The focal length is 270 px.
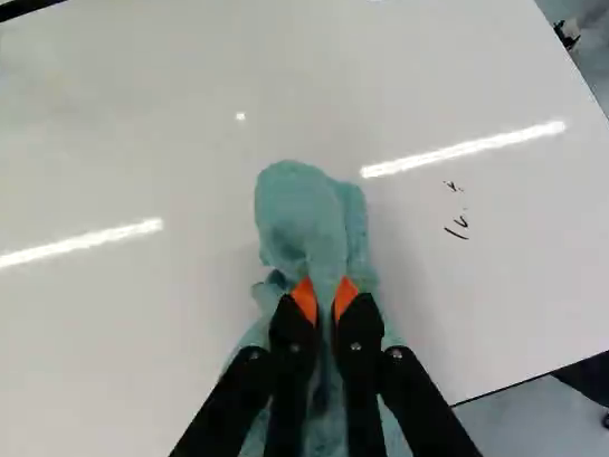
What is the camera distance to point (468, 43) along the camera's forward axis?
31.6 centimetres

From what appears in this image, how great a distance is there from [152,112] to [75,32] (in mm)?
176

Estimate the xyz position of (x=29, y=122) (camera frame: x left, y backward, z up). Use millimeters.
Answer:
(323, -332, 125)

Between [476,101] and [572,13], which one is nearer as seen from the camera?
[476,101]

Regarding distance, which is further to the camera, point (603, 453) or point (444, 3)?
point (603, 453)

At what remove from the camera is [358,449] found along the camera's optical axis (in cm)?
8.2

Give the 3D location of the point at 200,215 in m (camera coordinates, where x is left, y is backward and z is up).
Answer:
(0.105, -0.282, 0.013)

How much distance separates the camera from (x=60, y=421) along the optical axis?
22.6 centimetres

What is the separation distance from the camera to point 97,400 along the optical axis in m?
0.23

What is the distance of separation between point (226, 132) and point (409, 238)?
22.8 centimetres

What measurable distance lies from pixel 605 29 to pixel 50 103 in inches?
86.12

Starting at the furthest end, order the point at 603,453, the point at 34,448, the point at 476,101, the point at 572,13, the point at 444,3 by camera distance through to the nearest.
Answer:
1. the point at 572,13
2. the point at 603,453
3. the point at 444,3
4. the point at 476,101
5. the point at 34,448

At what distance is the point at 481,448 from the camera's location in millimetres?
807

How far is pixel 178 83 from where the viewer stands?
330mm

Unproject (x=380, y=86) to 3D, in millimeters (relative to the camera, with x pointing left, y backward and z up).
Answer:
(-88, -309, 164)

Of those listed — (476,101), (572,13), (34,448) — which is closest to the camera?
(34,448)

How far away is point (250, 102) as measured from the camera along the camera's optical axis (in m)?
0.32

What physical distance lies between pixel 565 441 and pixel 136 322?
52.76 inches

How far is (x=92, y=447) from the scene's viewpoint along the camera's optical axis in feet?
0.72

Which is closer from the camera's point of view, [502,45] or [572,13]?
[502,45]

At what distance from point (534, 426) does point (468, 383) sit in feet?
3.37

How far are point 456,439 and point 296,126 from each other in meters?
0.29

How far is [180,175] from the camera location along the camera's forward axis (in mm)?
296
